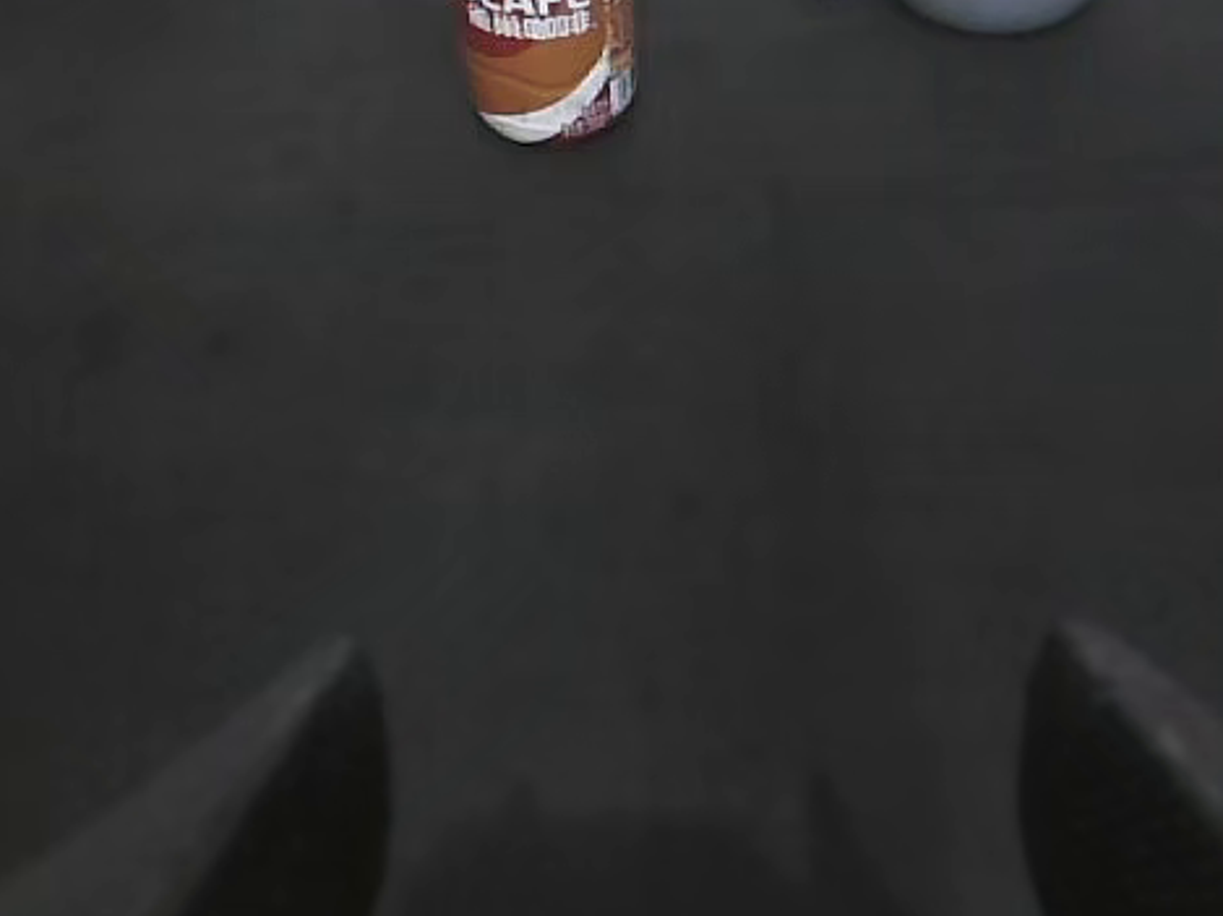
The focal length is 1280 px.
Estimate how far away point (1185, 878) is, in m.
0.084
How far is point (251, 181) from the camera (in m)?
0.357
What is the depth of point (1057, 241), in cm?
33.3
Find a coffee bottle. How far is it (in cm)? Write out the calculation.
Pixel: (538, 9)
Edges: (465, 15), (632, 7)
Size in pixels = sqrt((632 - 465)^2 + (15 - 7)^2) = 167 px
True size ≈ 4.4 cm
Distance from the camera = focal length * true size / size in pixels = 1280 * 4.4 / 167 = 33.7 cm
